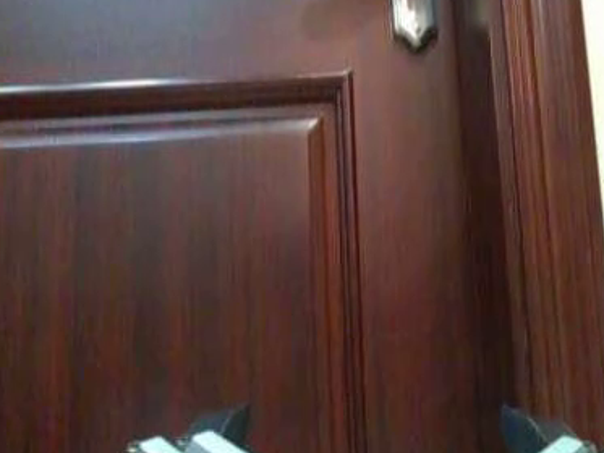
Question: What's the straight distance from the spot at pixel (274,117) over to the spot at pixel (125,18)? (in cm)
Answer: 17.1 centimetres.

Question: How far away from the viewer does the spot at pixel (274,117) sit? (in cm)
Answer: 54.2 centimetres.

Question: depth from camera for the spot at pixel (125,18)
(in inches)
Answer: 22.0 inches.

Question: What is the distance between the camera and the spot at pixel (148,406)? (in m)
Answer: 0.509 metres.

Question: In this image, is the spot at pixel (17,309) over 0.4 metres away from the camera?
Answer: Yes.

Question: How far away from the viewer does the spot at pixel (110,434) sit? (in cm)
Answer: 50.7 centimetres.

